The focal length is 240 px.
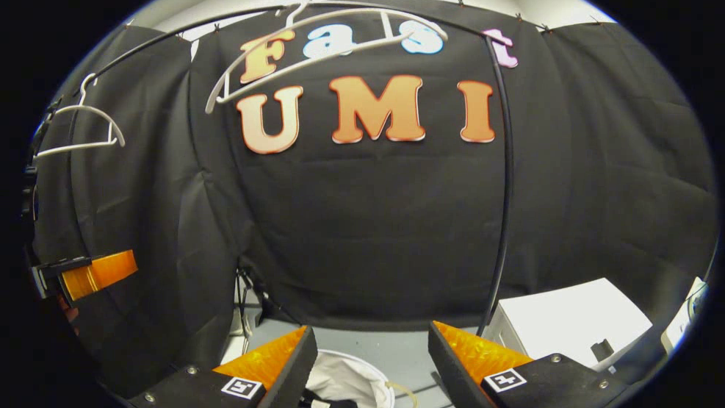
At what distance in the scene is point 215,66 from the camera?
0.821m

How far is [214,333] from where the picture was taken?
952 millimetres

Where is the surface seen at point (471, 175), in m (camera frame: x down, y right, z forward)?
(-0.143, 0.459, 0.907)

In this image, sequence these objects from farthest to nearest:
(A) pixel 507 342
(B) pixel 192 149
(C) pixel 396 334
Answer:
(C) pixel 396 334 > (B) pixel 192 149 > (A) pixel 507 342

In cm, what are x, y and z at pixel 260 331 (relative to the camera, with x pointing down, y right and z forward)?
(86.9, -62.9, 113.2)

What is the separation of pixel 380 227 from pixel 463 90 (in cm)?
77.9

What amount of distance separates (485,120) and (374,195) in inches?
24.22

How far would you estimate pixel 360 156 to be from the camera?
0.951 meters

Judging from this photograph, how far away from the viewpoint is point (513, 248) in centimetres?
93.6

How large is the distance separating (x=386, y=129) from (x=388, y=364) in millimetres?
1247

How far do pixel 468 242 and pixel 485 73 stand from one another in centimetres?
88.8

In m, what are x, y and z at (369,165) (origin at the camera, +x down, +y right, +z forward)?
(-0.181, 0.027, 0.951)

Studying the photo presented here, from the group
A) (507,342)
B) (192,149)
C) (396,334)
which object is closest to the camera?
(507,342)

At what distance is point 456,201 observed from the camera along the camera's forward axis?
3.072 feet

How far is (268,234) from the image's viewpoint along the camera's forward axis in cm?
107.8

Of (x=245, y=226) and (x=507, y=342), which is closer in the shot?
(x=507, y=342)

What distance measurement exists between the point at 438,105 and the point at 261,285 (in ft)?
4.349

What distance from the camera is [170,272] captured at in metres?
0.783

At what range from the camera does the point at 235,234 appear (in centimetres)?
110.8

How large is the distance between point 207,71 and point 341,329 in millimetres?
1764

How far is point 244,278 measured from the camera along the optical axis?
3.579ft

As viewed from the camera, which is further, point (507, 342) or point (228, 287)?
point (228, 287)

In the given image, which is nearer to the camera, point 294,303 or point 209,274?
point 209,274
